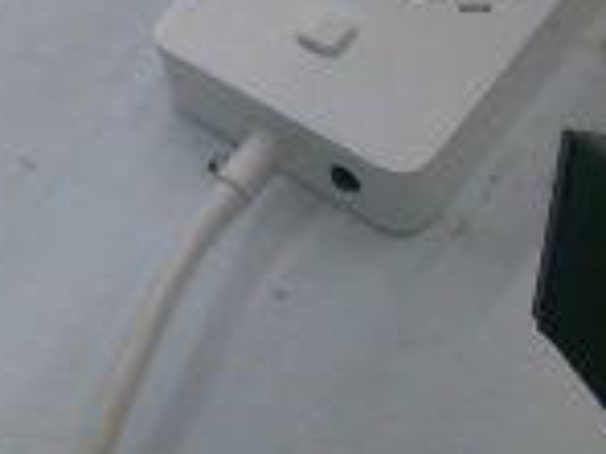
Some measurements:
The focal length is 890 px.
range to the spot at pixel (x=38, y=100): 27.1 centimeters
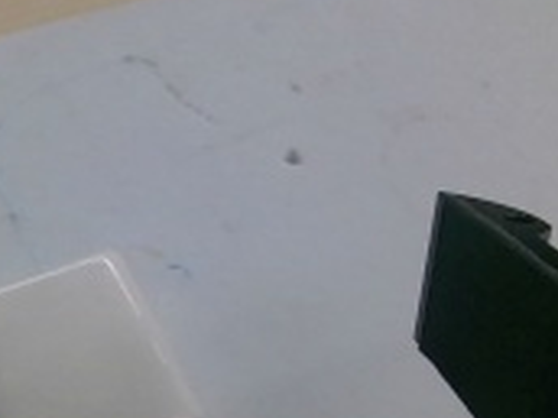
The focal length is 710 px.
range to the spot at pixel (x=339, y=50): 26.0 centimeters
